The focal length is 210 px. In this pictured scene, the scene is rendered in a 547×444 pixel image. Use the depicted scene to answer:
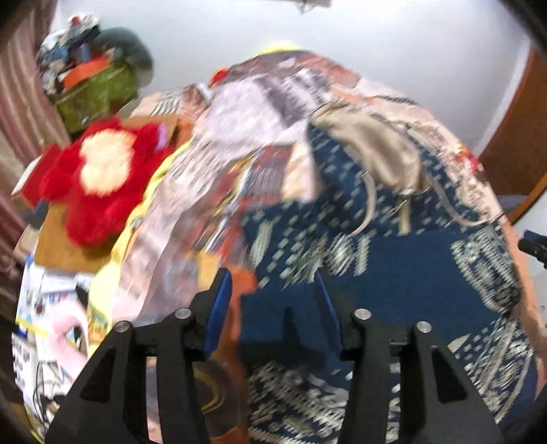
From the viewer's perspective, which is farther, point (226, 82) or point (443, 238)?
point (226, 82)

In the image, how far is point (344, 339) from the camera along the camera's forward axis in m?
0.07

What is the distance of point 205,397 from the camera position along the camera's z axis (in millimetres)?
148

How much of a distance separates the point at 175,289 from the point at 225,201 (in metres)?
0.14

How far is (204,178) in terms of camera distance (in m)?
0.30

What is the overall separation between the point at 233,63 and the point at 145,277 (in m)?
1.39

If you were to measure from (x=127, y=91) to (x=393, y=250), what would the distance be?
5.252ft

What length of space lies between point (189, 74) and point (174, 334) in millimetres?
1543

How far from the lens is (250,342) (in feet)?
0.61

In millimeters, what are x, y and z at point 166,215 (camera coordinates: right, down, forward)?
(-123, -7, 223)

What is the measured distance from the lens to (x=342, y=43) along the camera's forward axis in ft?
3.04

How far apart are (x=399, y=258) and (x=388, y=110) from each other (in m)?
0.44

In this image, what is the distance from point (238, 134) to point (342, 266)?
28.6cm

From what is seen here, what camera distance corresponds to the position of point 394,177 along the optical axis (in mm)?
281

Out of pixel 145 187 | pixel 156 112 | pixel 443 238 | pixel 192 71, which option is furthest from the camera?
pixel 192 71

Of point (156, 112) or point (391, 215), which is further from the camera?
point (156, 112)

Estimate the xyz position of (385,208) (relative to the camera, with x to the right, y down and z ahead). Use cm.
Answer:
(16.7, -1.9, 28.8)

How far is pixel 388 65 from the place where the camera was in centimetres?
99.5

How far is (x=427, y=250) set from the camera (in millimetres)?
250

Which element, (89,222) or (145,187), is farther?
(145,187)

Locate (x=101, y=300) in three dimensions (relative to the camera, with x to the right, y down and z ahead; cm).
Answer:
(-17.6, 8.1, 15.5)

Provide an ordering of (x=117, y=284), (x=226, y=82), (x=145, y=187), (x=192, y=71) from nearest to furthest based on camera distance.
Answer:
(x=117, y=284)
(x=145, y=187)
(x=226, y=82)
(x=192, y=71)

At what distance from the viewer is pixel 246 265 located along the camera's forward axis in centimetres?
23.0
